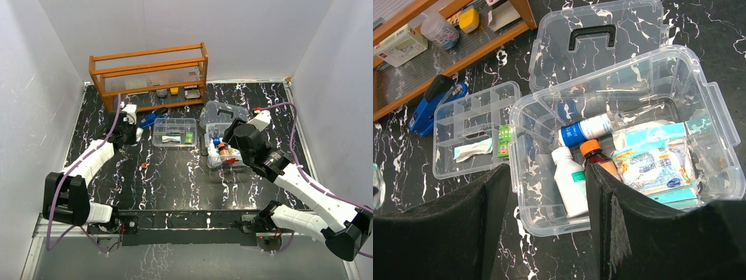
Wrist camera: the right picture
Query: how far left-right is the blue-and-white tube seen at (586, 130) relative to the hand
No need to be exact.
Result: That's 5 cm to the right.
Query: How far am I from the white bottle seen at (570, 185), measured at the fingertips? No need to be exact.
Result: I estimate 18 cm.
Query: Which direction, left or right, aligns the end effector with the orange-capped brown bottle seen at (594, 153)?
Result: right
Query: how far is the orange-capped brown bottle seen at (594, 153) in front of gripper along the direction its pointing
No need to be exact.
Result: 11 cm more.
